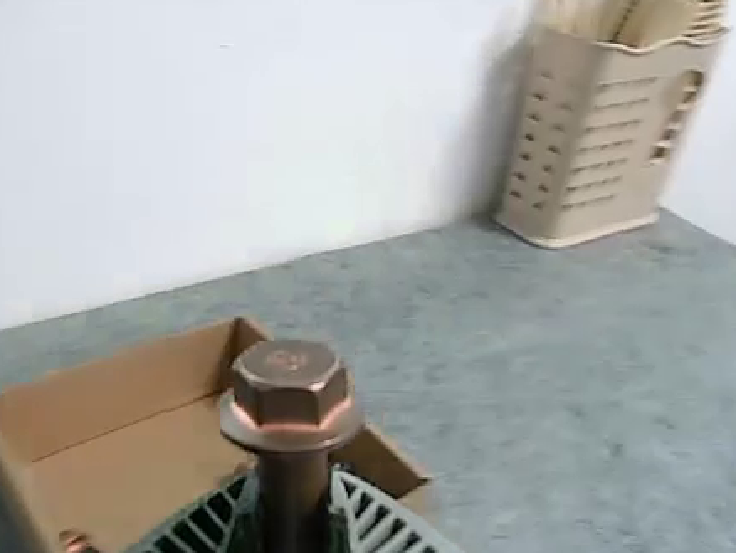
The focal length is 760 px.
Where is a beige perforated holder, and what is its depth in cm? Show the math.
Pixel: (609, 108)
Endpoints: (584, 241), (627, 48)
Size in the image = √((627 − 584)² + (241 − 48)²) = 198 px
Real size ≈ 15.7 cm
Distance from the camera = focal length × real size ÷ size in the image = 760 × 15.7 ÷ 198 = 60.3 cm
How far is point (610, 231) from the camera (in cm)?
66.6
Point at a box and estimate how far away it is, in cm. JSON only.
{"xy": [108, 444], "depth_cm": 41.0}
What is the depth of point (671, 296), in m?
0.598
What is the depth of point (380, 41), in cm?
52.7
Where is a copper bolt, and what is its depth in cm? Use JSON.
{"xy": [288, 410], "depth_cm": 10.8}
